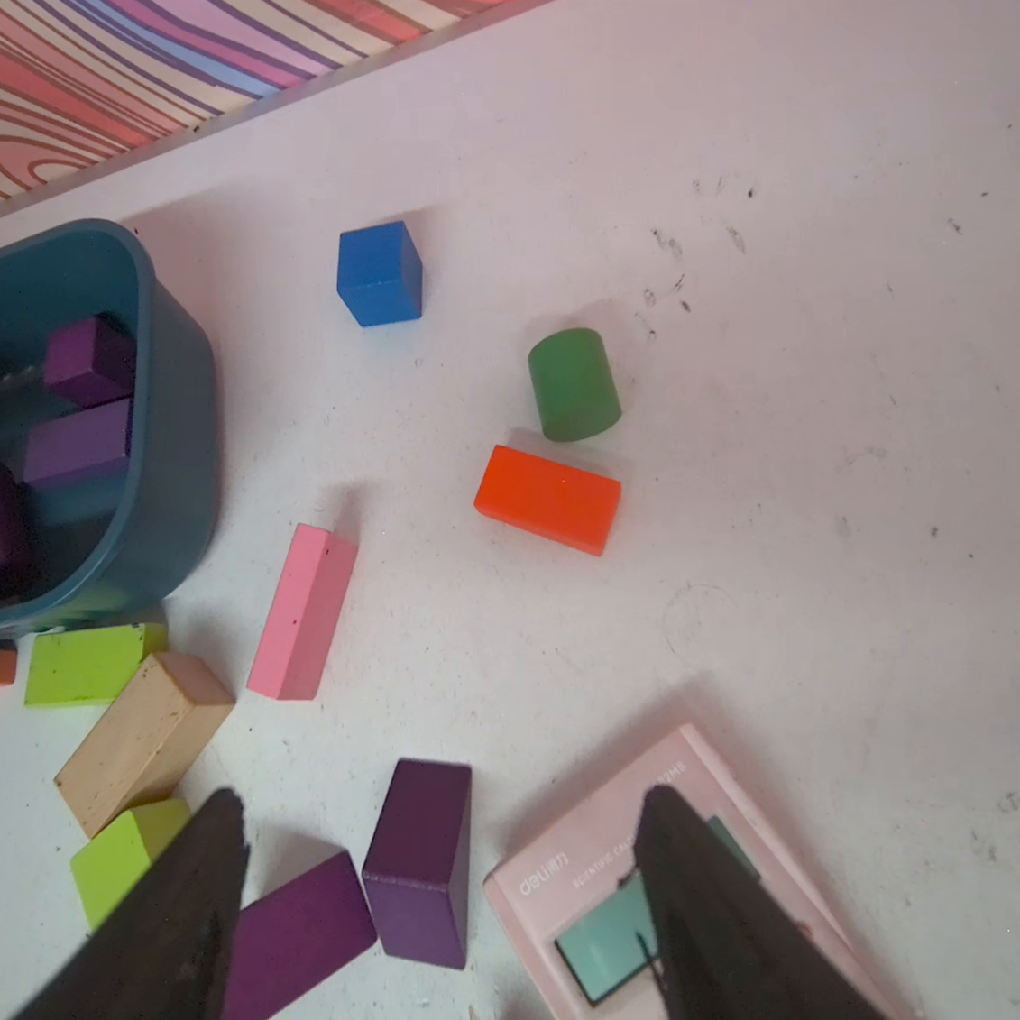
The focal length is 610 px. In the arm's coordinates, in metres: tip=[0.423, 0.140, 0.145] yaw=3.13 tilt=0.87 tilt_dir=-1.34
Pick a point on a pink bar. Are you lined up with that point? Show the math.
Pink bar: pixel (320, 555)
Where the gripper would land if it went straight down: (546, 772)
Error right in the image ≈ -0.079 m
Error up in the image ≈ 0.071 m
Image right, in the arm's axes = (cos(yaw), sin(yaw)) = (cos(3.13), sin(3.13)) = (-1.000, 0.012)
Image up, in the arm's axes = (-sin(yaw), cos(yaw)) = (-0.012, -1.000)
Move = error right × image right + error up × image up = -0.079 × (-1.000, 0.012) + 0.071 × (-0.012, -1.000) = (0.078, -0.072) m
Target = tip + move = (0.423, 0.140) + (0.078, -0.072) = (0.501, 0.068) m
Length of the move = √(0.078² + (-0.072)²) = 0.106 m
Lined up (within 0.02 m)? 0.106 ≥ 0.02, so no
